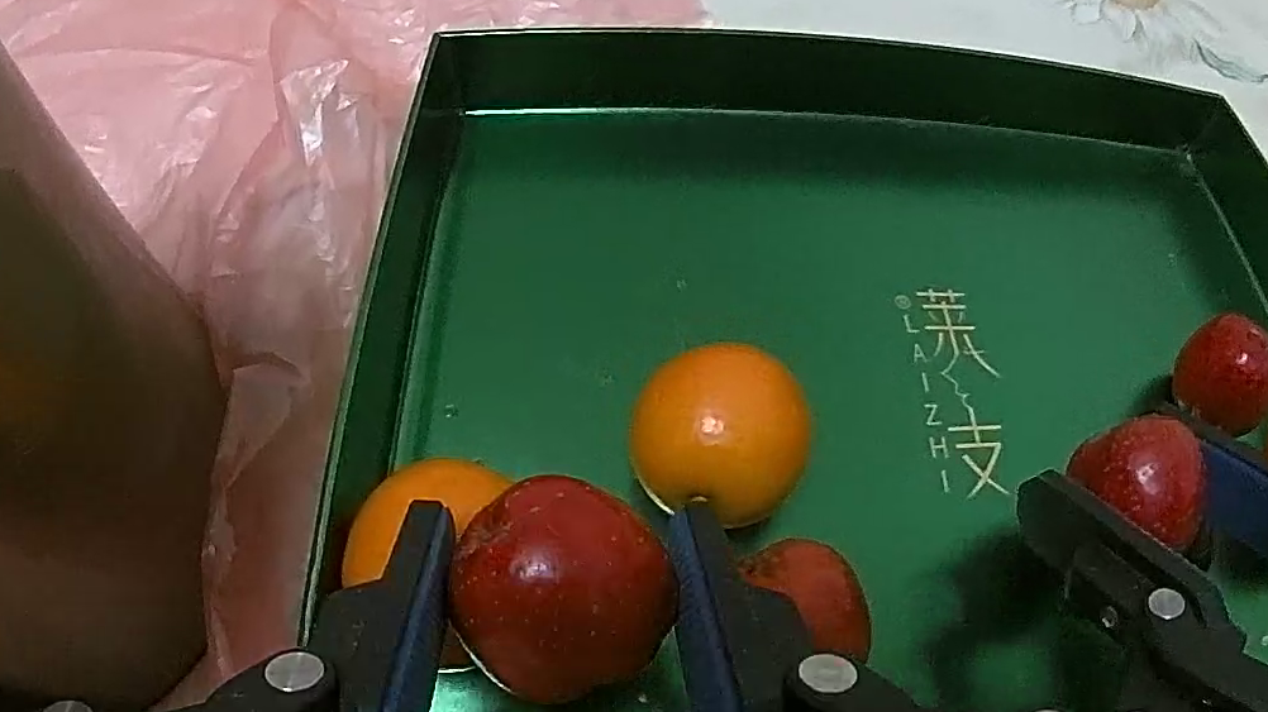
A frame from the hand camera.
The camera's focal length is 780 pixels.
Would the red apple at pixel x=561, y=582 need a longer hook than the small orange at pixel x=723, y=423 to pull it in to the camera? No
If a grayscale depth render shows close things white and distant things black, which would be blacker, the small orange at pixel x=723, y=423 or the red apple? The small orange
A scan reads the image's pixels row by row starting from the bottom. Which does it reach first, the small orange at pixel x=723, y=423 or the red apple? The red apple
